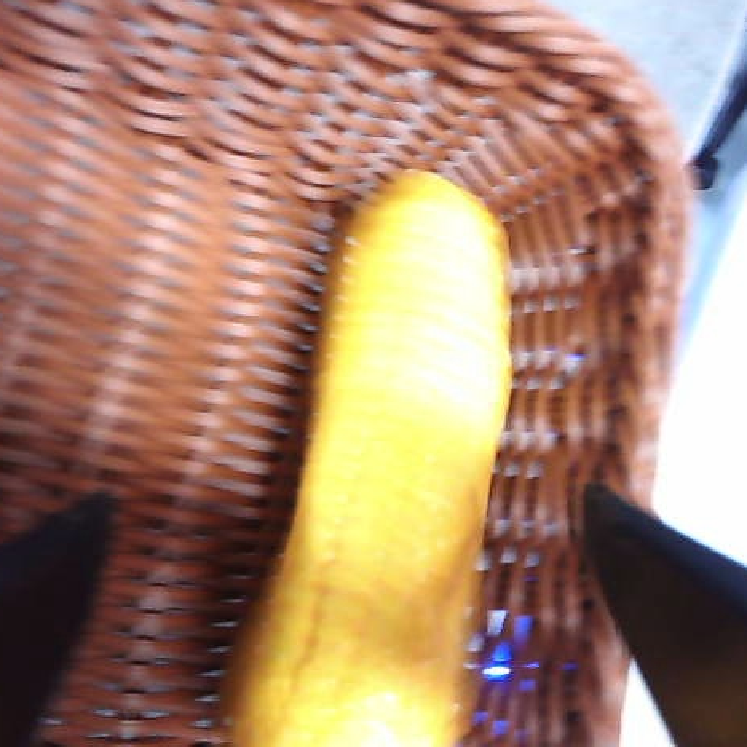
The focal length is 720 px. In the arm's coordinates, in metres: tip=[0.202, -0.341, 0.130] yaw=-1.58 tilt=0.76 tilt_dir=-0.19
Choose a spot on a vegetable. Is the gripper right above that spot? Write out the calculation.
Vegetable: pixel (409, 460)
Going straight down, the gripper lands at: (346, 511)
Error right in the picture ≈ 0.010 m
Error up in the picture ≈ 0.008 m
Picture right, in the arm's axes = (cos(yaw), sin(yaw)) = (cos(-1.58), sin(-1.58)) = (-0.009, -1.000)
Picture up, in the arm's axes = (-sin(yaw), cos(yaw)) = (1.000, -0.009)
Move = error right * picture right + error up * picture up = 0.010 * (-0.009, -1.000) + 0.008 * (1.000, -0.009) = (0.008, -0.010) m
Target = tip + move = (0.202, -0.341) + (0.008, -0.010) = (0.210, -0.351) m
Length of the move = sqrt(0.008^2 + (-0.010)^2) = 0.013 m
Lined up (within 0.02 m)? 0.013 < 0.02, so yes
